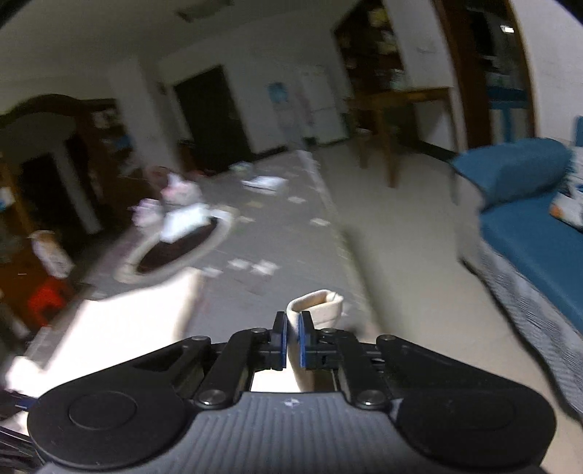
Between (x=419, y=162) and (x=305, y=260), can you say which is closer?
(x=305, y=260)

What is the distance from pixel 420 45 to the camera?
1.719 m

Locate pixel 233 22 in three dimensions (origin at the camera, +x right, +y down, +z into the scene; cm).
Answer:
(-99.8, -394.2, 332.2)

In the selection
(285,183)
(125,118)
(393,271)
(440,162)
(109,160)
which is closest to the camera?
(285,183)

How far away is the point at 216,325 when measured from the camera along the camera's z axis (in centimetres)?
28.9

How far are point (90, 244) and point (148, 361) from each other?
5.174 meters

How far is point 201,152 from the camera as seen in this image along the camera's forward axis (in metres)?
4.527

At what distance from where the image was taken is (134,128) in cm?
346.0

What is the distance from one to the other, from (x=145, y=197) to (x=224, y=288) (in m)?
4.141

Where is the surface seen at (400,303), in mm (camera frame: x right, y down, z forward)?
(470, 220, 1094)

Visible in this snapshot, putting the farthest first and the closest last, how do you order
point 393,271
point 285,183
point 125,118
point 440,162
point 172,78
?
point 172,78 > point 125,118 > point 440,162 > point 393,271 > point 285,183

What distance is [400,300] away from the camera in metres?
1.107

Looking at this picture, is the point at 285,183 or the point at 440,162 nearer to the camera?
the point at 285,183

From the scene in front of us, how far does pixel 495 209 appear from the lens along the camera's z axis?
0.773m

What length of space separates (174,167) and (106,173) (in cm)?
112.3

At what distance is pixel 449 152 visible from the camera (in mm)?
2135

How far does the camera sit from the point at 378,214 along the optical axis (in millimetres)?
1809

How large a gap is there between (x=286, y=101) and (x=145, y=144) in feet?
8.168

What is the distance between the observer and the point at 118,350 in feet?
0.932

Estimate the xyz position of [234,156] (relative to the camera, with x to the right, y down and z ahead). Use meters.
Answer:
(-1.034, -1.739, 4.629)

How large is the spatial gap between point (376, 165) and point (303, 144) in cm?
224.9

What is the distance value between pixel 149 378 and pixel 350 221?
186.3 cm
